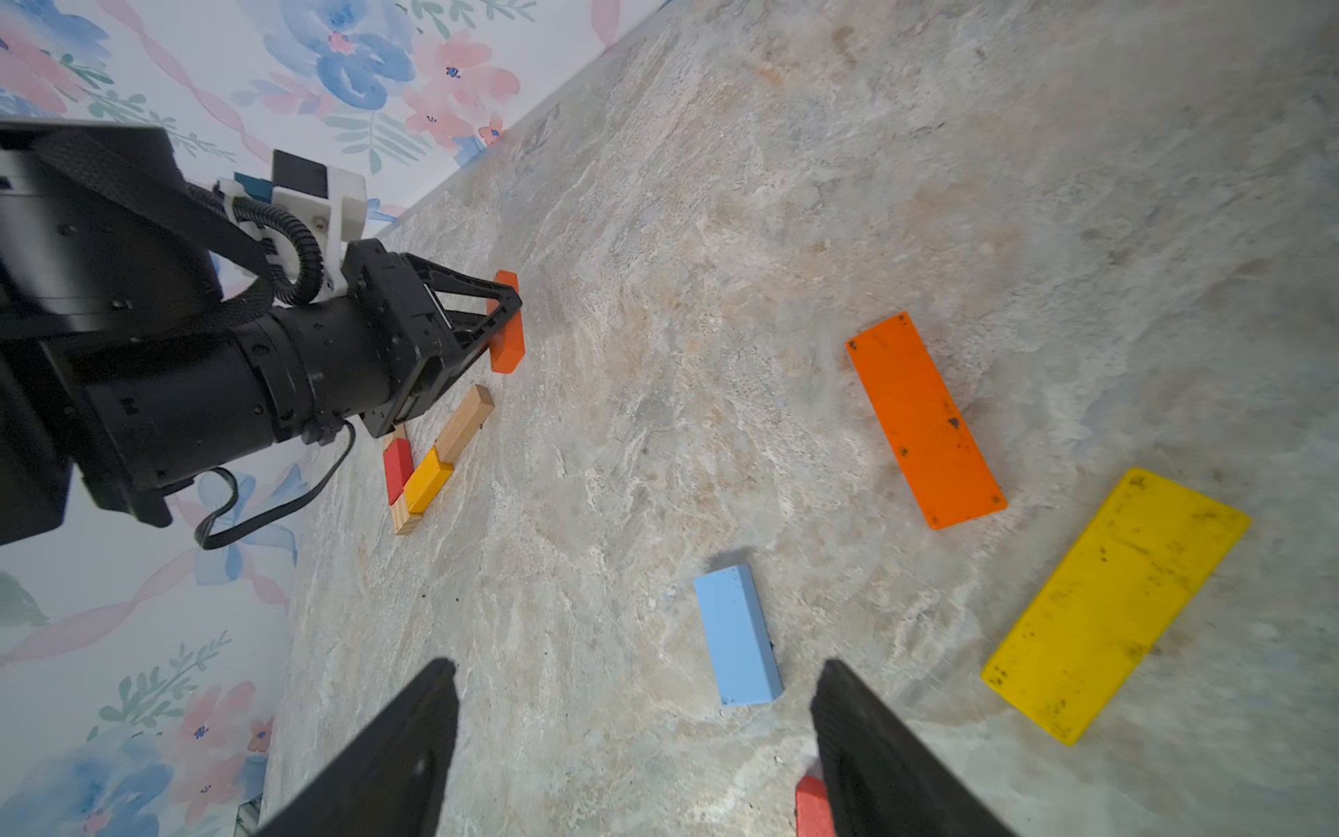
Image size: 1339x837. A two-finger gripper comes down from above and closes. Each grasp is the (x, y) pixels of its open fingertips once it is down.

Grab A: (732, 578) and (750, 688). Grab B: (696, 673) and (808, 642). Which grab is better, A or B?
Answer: B

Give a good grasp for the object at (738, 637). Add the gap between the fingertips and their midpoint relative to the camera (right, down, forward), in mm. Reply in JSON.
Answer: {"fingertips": [[700, 638], [785, 622]], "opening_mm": 51, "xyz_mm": [54, 107, 251]}

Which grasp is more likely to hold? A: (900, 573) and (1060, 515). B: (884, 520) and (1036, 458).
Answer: B

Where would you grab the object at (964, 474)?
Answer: [[864, 444], [982, 394]]

